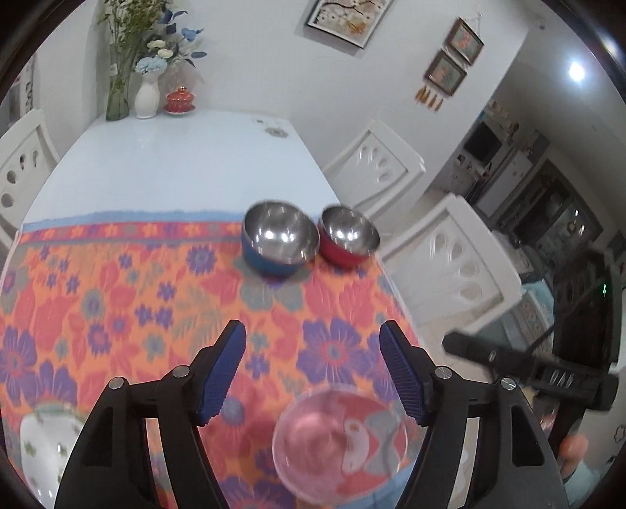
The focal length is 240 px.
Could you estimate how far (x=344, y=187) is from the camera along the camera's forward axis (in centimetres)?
89.8

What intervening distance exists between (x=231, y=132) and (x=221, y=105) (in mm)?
233

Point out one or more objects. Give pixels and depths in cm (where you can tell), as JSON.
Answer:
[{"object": "white leaf-print plate", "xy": [47, 450]}, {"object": "blue steel bowl", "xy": [279, 244], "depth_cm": 38.7}, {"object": "white tabletop", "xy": [176, 165], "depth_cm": 46.1}, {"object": "floral cloth", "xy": [129, 290], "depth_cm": 26.0}, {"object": "small red lidded cup", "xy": [180, 101], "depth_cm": 57.5}, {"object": "pink cartoon bowl", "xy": [339, 441], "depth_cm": 24.3}]

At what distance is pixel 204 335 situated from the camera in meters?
0.272

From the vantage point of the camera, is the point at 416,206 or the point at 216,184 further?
the point at 416,206

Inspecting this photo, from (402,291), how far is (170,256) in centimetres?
62.4

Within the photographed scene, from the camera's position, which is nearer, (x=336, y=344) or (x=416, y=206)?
(x=336, y=344)

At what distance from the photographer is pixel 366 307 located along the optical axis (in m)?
0.396

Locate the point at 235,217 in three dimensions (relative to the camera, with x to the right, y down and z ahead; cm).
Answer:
(-13.7, -8.1, 42.2)

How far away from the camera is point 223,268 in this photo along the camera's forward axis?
13.57 inches

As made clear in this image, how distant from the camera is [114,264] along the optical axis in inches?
10.53

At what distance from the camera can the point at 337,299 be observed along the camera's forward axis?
388 mm

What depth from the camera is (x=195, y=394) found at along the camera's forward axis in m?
0.065

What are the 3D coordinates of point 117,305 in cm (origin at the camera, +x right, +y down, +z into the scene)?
(-25.5, 5.8, 23.9)

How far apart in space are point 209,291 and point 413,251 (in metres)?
0.594

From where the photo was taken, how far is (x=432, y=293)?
2.018 feet

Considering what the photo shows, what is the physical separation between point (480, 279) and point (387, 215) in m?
1.095

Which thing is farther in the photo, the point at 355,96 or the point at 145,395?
the point at 355,96
